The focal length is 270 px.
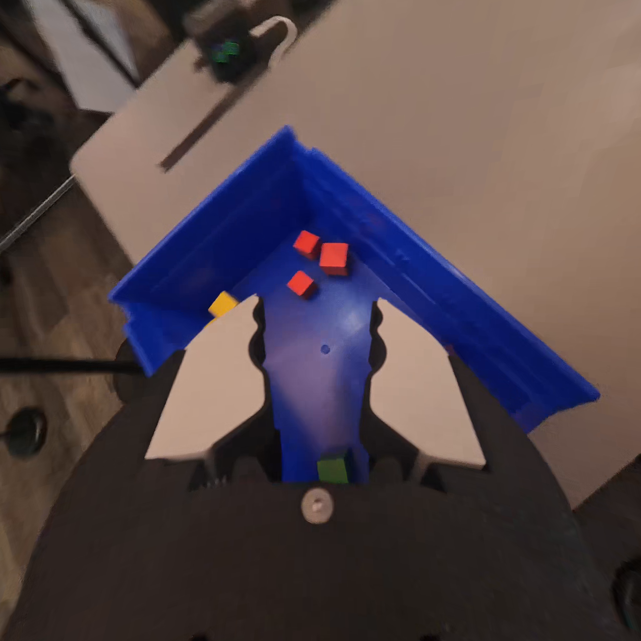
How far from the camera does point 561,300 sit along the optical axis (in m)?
0.240

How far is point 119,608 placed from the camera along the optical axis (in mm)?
38

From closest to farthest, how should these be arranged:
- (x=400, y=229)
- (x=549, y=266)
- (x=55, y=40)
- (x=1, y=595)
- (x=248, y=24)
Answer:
(x=400, y=229), (x=549, y=266), (x=248, y=24), (x=55, y=40), (x=1, y=595)

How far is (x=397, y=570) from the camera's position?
0.138ft

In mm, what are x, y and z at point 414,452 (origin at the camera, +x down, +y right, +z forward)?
(31, 22, 63)

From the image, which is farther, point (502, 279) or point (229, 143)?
point (229, 143)

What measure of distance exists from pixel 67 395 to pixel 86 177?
1.388 metres

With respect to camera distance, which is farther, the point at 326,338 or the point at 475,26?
the point at 475,26

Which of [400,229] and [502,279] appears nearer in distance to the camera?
[400,229]

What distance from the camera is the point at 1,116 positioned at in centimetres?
152.3

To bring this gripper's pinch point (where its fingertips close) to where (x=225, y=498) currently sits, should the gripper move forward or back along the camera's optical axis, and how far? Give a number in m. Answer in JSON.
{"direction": "back", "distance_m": 0.094}

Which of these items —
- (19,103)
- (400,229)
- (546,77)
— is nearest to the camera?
(400,229)

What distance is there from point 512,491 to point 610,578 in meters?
1.016

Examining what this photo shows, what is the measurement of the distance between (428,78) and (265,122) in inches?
8.15

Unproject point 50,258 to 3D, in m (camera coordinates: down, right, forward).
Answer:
(-0.353, -1.541, 1.534)

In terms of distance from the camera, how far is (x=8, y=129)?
5.274 feet

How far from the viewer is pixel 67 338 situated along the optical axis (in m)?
1.392

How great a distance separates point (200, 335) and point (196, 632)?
0.076m

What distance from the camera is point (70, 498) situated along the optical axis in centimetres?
5.3

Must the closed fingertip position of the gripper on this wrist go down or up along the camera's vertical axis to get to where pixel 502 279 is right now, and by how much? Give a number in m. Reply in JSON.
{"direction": "up", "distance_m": 0.029}

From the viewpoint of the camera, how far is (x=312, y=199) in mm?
283

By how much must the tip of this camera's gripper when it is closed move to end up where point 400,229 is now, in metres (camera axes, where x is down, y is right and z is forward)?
(-0.052, 0.056, 0.040)

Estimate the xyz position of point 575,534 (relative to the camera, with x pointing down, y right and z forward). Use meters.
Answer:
(0.040, 0.047, 0.050)

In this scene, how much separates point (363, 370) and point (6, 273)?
7.624 ft

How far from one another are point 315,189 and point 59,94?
2.706m

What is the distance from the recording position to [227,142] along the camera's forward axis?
1.216 feet

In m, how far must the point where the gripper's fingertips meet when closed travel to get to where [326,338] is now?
0.144
